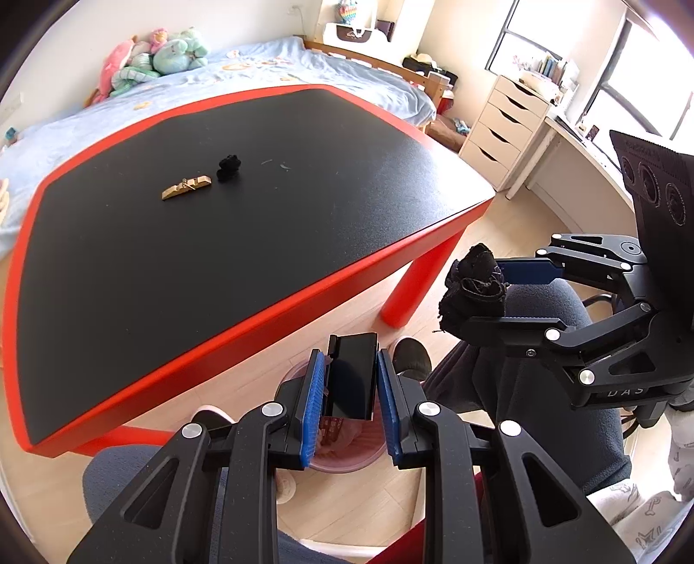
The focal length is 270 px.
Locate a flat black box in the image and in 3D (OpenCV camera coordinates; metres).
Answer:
(351,382), at (0.001, 0.039, 0.115)

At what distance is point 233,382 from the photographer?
1.893 feet

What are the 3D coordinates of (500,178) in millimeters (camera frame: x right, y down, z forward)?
(895, -689, 1306)

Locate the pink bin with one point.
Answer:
(347, 456)

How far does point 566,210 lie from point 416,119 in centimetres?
150.2

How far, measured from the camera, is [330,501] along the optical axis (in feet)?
1.553

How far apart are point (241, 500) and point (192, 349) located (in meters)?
0.146

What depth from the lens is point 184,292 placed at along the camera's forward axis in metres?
0.181

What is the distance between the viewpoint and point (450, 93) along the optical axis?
1.620 meters

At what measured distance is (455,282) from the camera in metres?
0.150

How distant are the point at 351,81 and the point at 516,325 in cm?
110.0

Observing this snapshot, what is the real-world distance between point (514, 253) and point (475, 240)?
0.793ft

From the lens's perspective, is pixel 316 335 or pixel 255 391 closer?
pixel 255 391

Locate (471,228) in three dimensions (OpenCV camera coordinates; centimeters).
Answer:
(54.7, -29.5, 109.8)

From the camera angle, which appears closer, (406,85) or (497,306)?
(497,306)

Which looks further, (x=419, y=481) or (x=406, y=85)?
(x=406, y=85)

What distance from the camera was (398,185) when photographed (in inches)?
12.10

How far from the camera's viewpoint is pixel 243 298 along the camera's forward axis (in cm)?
19.0

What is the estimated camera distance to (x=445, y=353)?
29.03 inches
